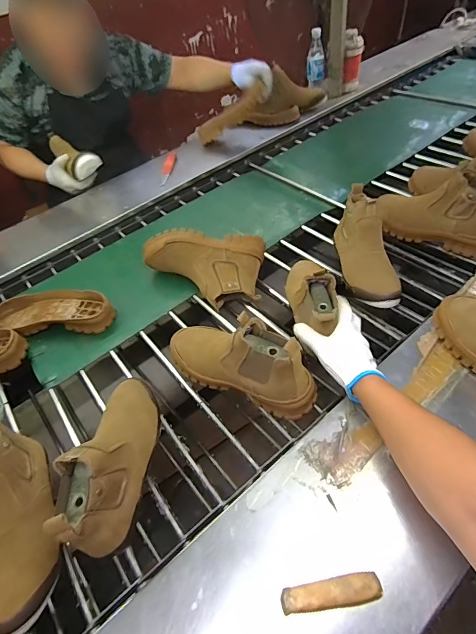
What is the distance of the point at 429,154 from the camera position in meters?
1.146

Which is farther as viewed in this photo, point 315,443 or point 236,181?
point 236,181

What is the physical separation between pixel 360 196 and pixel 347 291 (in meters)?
0.231

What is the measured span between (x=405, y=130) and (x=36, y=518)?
1.532 meters

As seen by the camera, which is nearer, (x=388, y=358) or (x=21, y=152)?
(x=388, y=358)

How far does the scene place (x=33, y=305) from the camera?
0.863 metres

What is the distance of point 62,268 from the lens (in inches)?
38.88

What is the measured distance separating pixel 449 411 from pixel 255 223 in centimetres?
65.3

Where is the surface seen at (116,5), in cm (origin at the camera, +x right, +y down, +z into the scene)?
(-65.2, -167.6, 200.4)

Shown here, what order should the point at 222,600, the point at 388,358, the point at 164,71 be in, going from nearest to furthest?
the point at 222,600 → the point at 388,358 → the point at 164,71

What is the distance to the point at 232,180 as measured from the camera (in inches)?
46.11

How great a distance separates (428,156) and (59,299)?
1121mm

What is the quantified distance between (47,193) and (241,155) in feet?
2.547

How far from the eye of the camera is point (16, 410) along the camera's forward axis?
1.085 meters

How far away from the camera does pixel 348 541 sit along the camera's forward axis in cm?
46.5

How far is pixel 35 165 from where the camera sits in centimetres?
126.3

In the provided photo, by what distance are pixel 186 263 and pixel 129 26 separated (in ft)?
6.677

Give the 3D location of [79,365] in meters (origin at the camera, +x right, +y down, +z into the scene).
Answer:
(-0.325, 0.098, 0.761)

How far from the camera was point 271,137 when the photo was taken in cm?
128.7

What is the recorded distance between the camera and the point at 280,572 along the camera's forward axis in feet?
1.502

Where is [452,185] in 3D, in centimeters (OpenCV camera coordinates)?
(44.2, -27.1, 76.7)

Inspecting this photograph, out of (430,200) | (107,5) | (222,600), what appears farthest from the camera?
(107,5)

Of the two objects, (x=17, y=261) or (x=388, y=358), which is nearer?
(x=388, y=358)
